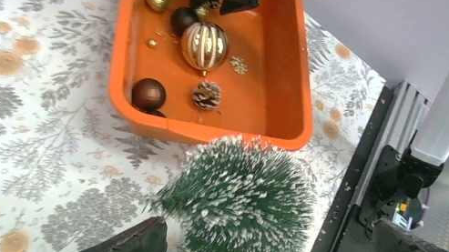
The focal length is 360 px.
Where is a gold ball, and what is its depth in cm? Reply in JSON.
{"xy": [204, 40], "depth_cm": 54.4}
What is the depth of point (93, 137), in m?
0.50
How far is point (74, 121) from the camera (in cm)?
49.1
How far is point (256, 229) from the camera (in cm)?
17.5
